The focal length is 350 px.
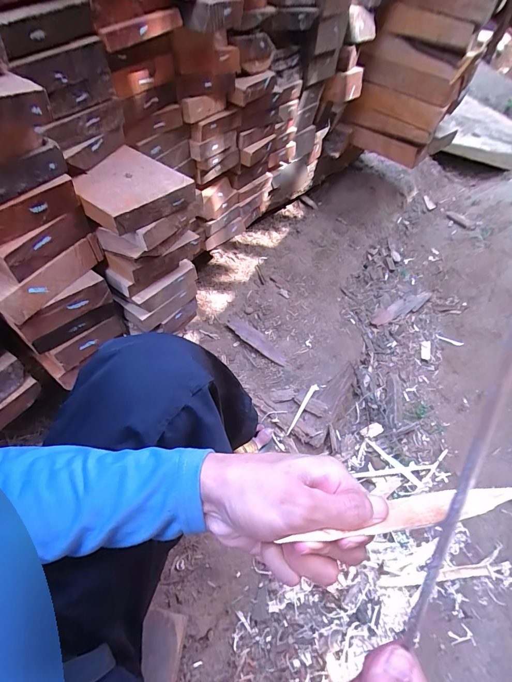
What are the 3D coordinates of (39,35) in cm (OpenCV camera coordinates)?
(-22.0, -31.0, 35.2)

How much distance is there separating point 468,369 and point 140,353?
0.996m

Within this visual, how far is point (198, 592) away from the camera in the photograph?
0.617 meters

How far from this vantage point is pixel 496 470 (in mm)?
792

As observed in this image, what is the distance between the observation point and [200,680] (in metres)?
0.592

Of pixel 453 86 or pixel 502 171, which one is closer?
pixel 453 86

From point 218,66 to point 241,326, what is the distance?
55.8 cm

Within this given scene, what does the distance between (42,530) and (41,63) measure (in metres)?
0.447

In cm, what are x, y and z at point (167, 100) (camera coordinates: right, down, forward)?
(-13.5, -37.0, 53.4)

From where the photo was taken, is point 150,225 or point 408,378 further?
point 408,378

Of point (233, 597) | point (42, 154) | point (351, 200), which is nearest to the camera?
point (42, 154)

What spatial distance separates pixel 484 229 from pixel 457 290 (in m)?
0.359

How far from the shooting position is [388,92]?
105.6cm

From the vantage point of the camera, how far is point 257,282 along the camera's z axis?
41.29 inches

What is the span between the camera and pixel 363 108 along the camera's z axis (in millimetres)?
1094

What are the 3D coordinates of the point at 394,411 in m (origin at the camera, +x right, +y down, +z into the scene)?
(0.364, 0.186, 0.915)

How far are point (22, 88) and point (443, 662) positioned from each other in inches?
39.15

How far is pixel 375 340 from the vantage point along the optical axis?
1057mm

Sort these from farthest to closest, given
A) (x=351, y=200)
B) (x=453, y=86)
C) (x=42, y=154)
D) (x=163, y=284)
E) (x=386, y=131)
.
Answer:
(x=351, y=200), (x=386, y=131), (x=453, y=86), (x=163, y=284), (x=42, y=154)

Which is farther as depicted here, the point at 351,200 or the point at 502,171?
the point at 502,171

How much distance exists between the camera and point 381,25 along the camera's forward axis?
92.6cm

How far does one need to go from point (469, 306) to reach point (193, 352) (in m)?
1.103

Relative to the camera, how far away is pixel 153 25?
438 mm
